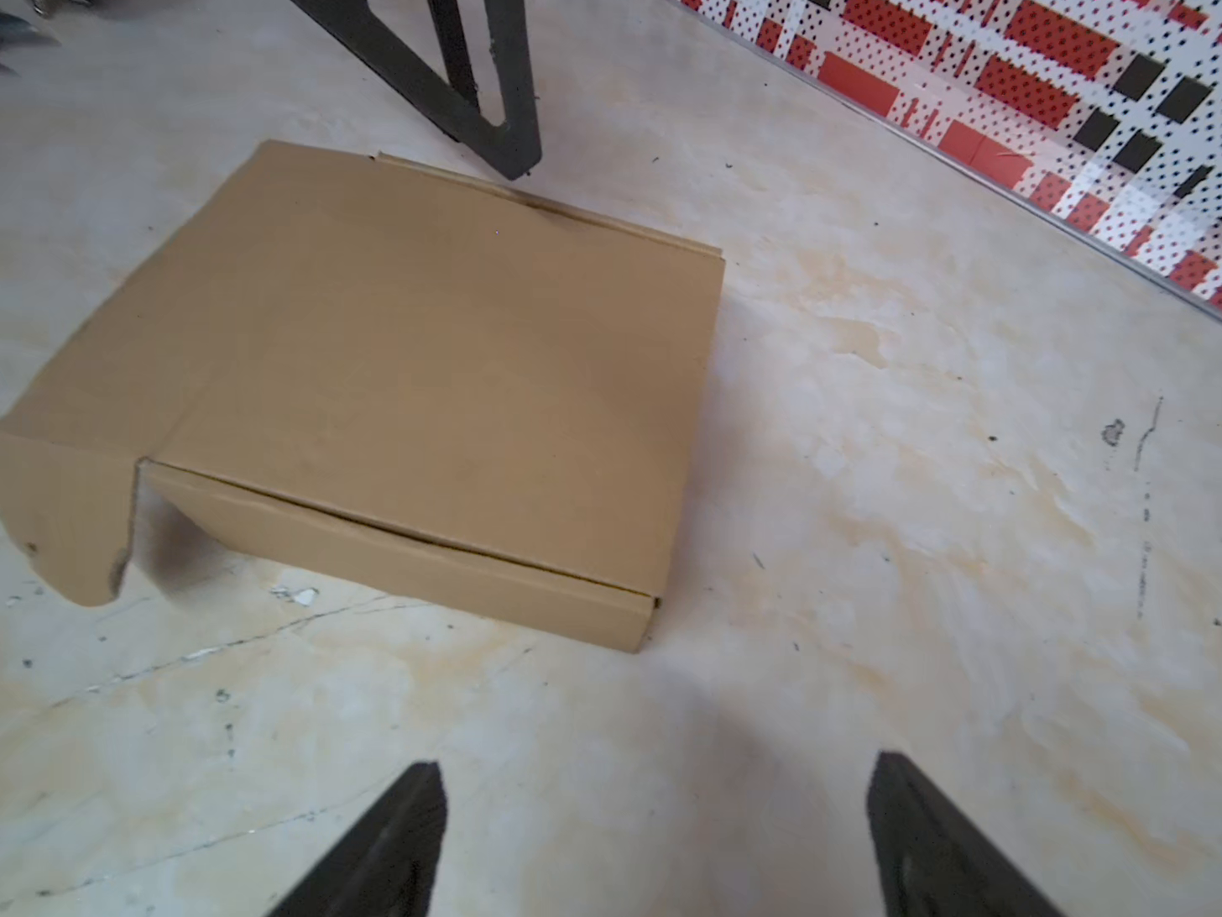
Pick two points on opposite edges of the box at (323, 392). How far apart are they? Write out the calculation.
Real size ~ 20.4 cm
Edge pixels: (54, 356), (691, 442)
Size in pixels = sqrt((691 - 54)**2 + (442 - 356)**2) = 643 px
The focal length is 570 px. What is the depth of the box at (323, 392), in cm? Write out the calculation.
Distance from the camera = focal length * real size / size in pixels = 570 * 20.4 / 643 = 18.1 cm
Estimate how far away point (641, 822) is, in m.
0.18
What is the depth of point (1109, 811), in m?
0.21
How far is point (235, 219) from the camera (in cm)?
21.3
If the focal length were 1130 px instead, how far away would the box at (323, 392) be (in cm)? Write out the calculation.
Distance from the camera = focal length * real size / size in pixels = 1130 * 20.4 / 643 = 35.9 cm
